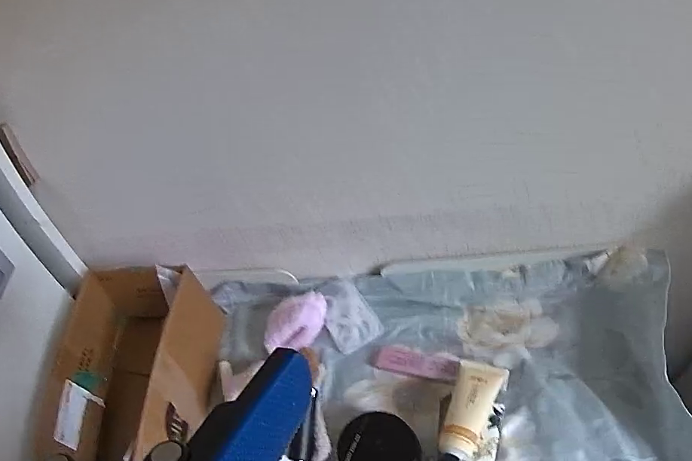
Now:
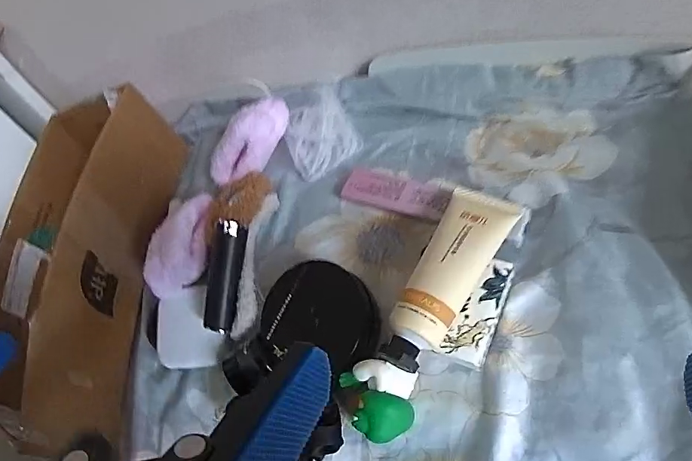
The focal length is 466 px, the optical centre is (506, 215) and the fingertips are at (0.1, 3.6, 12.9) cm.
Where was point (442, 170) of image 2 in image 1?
[444, 346]
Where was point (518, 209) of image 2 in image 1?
[503, 371]
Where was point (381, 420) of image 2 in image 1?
out of view
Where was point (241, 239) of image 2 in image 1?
[316, 399]
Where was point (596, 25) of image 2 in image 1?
[540, 242]
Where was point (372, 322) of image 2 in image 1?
[419, 447]
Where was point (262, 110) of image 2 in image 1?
[311, 303]
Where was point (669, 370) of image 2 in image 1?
[607, 455]
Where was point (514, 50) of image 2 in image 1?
[486, 261]
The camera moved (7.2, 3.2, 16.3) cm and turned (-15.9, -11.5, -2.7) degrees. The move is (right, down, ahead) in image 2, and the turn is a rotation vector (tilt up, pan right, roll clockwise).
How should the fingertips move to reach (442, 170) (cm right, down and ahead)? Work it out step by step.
In image 1: (444, 346)
Lens distortion: small
With the camera's turn undone = (444, 346) rotated by (15.9, 11.5, 2.7) degrees = (536, 212)
Parallax in x = 536 - 442 = 94 px
Pixels from centre = 536 - 506 = 30 px
Depth = (focal length * move right - pixels from centre * move ahead) / parallax = (466 * 7.2 - 30 * 16.3) / 94 = (3355.2 - 489) / 94 = 2866.2 / 94 = 30.5 cm
Right of the camera = (x - centre x) * depth / focal length = (442 - 506) * 30.5 / 466 = -4.2 cm
Down from the camera = (y - centre y) * depth / focal length = (170 - 215) * 30.5 / 466 = -2.9 cm
From the fingertips = (right, down, depth) - fingertips = (-4.2, -2.9, 30.5) - (0.1, 3.6, 12.9) = (-4.3, -6.5, 17.6) cm
Is that point where the fingertips would close? no
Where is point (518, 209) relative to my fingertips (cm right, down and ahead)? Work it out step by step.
In image 1: (503, 371)
Lens distortion: small
With the camera's turn undone = (503, 371) rotated by (15.9, 11.5, 2.7) degrees = (592, 239)
Parallax in x = 592 - 518 = 74 px
Pixels from centre = 592 - 506 = 86 px
Depth = (focal length * move right - pixels from centre * move ahead) / parallax = (466 * 7.2 - 86 * 16.3) / 74 = (3355.2 - 1401.8) / 74 = 1953.4 / 74 = 26.4 cm
Right of the camera = (x - centre x) * depth / focal length = (518 - 506) * 26.4 / 466 = 0.7 cm
Down from the camera = (y - centre y) * depth / focal length = (209 - 215) * 26.4 / 466 = -0.3 cm
From the fingertips = (right, down, depth) - fingertips = (0.7, -0.3, 26.4) - (0.1, 3.6, 12.9) = (0.6, -3.9, 13.5) cm
Is that point where the fingertips would close? no
